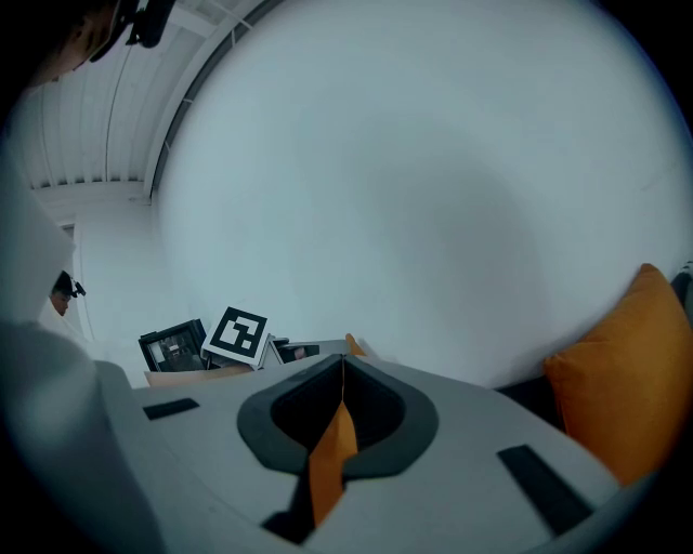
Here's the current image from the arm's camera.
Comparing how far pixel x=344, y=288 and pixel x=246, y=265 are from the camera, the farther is pixel x=246, y=265.
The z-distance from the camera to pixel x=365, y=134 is 24.9 centimeters.
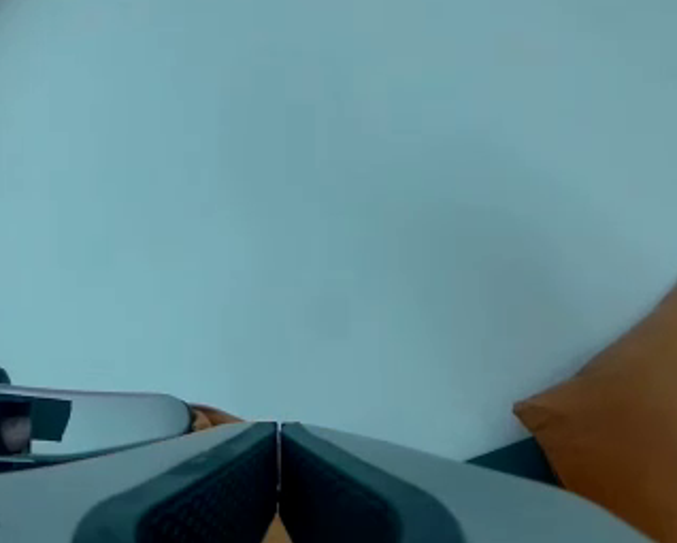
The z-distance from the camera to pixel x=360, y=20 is 42.9 centimeters.
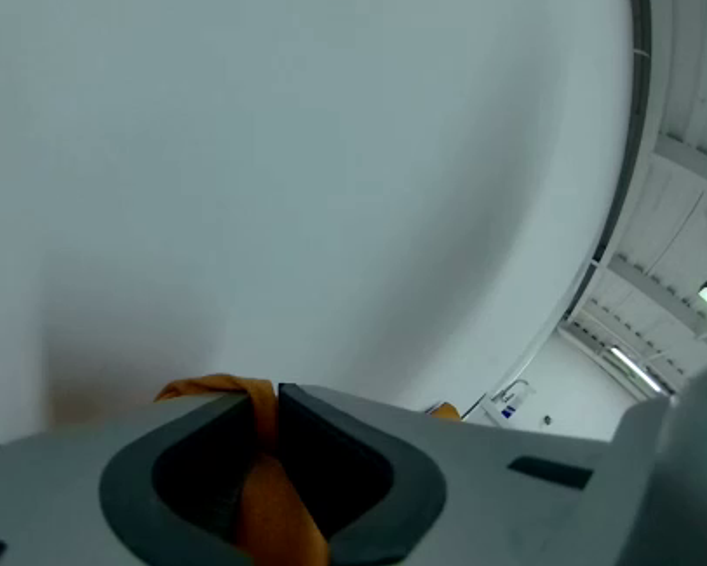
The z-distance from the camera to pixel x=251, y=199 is 10.7 centimeters.
